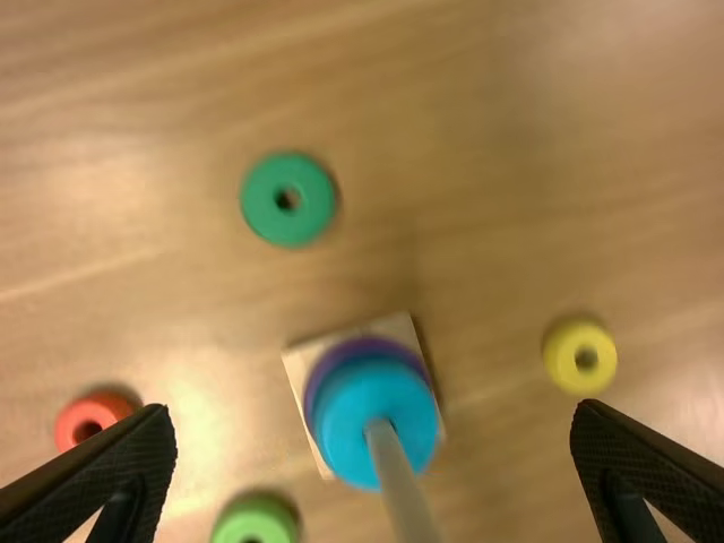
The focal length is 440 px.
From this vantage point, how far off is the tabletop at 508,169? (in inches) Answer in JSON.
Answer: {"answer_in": 12.1}
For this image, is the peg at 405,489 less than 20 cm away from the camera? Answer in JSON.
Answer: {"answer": true}
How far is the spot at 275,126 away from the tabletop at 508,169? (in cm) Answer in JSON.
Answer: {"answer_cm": 16.1}
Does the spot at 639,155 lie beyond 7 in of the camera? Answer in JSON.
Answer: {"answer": true}
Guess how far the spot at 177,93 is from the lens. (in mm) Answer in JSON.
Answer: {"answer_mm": 280}
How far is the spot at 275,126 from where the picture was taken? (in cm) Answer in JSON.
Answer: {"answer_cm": 28.8}
